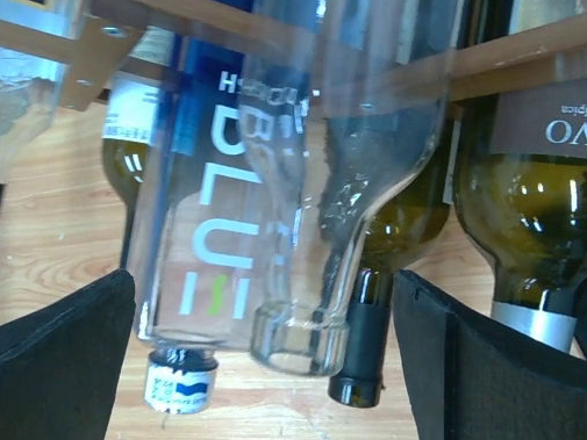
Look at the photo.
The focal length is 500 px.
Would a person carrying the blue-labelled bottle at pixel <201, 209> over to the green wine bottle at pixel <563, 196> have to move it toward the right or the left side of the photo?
Right
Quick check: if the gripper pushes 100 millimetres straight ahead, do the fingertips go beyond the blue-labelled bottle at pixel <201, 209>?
Yes
